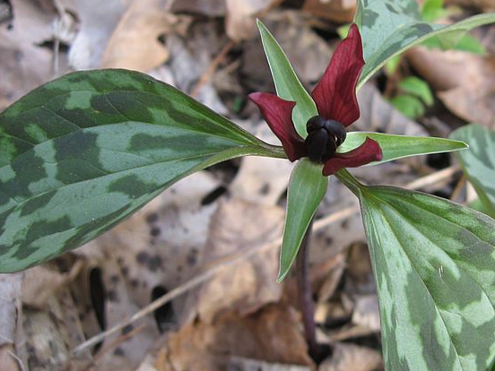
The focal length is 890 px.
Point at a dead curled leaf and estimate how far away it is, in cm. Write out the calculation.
Location: (235, 340)
Edge pixels: (156, 361), (305, 347)
Size in the image = √((305 - 156)² + (361 - 347)²) = 150 px
Actual size ≈ 5.3 cm
Depth = focal length × actual size / size in the image = 890 × 5.3 / 150 = 31.4 cm
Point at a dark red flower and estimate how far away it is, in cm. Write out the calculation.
Location: (327, 114)
Edge pixels: (308, 157), (356, 26)
Size in the image = √((356 - 308)² + (157 - 26)²) = 140 px
Actual size ≈ 3.6 cm
Depth = focal length × actual size / size in the image = 890 × 3.6 / 140 = 22.9 cm
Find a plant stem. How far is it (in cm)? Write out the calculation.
Location: (306, 293)
Edge pixels: (309, 221), (315, 359)
Size in the image = √((315 - 309)² + (359 - 221)²) = 138 px
Actual size ≈ 4.5 cm
Depth = focal length × actual size / size in the image = 890 × 4.5 / 138 = 29.0 cm
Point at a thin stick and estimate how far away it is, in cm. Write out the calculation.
Location: (244, 255)
Edge pixels: (72, 352), (454, 167)
Size in the image = √((454 - 72)² + (352 - 167)²) = 424 px
Actual size ≈ 15.7 cm
Depth = focal length × actual size / size in the image = 890 × 15.7 / 424 = 33.0 cm
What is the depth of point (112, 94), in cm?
23.6
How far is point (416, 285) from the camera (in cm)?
23.6
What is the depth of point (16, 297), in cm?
28.5
